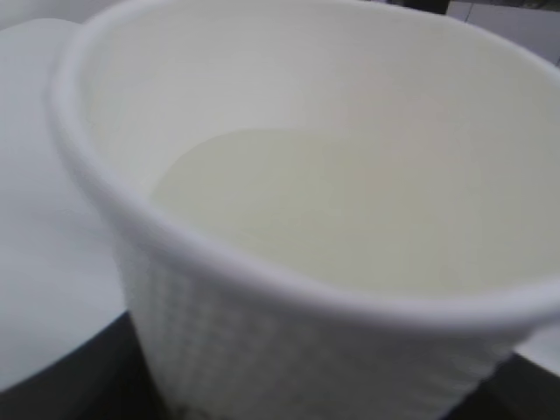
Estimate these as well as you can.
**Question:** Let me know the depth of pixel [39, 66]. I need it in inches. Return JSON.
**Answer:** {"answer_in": 17.0}

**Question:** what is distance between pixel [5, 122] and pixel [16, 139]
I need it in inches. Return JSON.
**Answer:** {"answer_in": 1.0}

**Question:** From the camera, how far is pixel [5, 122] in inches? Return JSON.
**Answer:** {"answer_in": 13.4}

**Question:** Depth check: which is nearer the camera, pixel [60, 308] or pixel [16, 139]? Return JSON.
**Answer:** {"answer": "pixel [60, 308]"}

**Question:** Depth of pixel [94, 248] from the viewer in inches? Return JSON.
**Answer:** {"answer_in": 10.0}

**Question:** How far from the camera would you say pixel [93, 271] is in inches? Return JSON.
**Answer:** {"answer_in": 9.5}

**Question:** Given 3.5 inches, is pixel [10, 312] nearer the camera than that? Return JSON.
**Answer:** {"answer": false}

